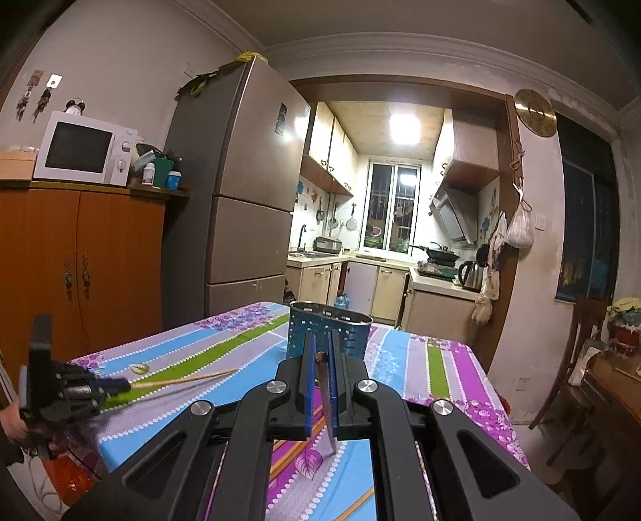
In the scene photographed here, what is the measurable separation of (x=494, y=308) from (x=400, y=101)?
4.994ft

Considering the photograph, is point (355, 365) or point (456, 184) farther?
point (456, 184)

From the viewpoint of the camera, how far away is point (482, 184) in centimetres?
163.3

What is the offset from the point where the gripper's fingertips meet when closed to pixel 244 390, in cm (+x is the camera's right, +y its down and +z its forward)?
(-12.8, 16.2, 24.2)

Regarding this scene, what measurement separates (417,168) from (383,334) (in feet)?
10.690

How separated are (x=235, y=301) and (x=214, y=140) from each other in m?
0.712

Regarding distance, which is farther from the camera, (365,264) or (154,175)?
(365,264)

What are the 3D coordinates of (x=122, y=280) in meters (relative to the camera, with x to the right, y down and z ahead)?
(-0.760, 0.028, 0.734)

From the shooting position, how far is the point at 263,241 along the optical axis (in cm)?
116.2

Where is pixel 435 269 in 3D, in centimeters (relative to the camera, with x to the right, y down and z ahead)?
(100.7, -3.0, 198.1)

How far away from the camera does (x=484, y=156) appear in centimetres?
127.7

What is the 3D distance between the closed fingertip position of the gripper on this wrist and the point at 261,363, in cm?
39.3

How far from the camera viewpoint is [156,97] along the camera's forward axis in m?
0.883

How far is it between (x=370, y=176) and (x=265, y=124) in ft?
9.124

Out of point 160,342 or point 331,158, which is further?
point 331,158

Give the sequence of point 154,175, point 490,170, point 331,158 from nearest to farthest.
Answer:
point 154,175
point 490,170
point 331,158

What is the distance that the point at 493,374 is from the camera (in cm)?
112.2

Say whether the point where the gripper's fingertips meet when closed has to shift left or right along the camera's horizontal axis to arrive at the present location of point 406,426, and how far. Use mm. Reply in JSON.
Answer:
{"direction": "right", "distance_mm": 24}

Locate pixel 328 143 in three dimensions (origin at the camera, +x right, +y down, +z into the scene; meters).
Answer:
(0.095, -1.295, 2.230)

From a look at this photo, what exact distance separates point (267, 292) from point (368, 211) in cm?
268.6

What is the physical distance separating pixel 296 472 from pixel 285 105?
1.366 m

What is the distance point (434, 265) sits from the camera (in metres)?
1.990

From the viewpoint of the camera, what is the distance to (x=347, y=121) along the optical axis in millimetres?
2361

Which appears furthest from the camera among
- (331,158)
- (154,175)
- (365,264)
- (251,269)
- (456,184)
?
(365,264)

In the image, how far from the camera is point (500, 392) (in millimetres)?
1108

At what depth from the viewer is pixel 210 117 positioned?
34.75 inches

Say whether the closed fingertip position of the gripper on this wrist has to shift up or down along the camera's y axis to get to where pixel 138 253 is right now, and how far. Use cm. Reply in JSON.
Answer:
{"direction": "up", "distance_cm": 11.8}
